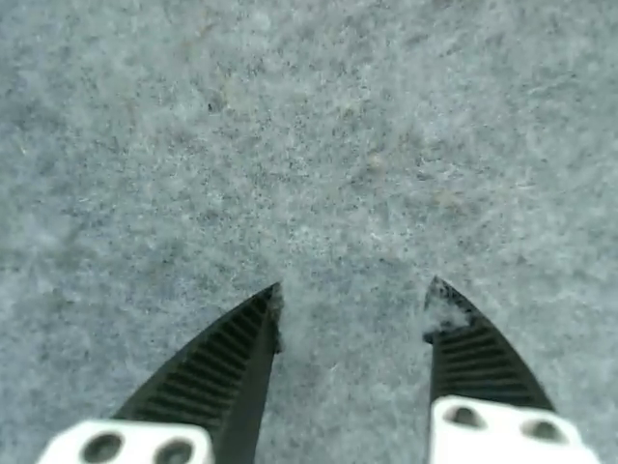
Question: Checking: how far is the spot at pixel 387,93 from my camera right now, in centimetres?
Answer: Approximately 13.2 cm.

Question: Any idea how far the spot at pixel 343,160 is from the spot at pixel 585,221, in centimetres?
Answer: Approximately 7.2 cm.

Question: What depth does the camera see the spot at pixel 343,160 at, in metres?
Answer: Approximately 0.133 m.

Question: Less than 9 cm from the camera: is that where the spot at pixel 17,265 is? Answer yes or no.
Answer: No.

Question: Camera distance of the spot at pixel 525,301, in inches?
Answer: Approximately 5.0 in.

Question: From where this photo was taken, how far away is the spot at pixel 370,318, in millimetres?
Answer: Approximately 130 mm.

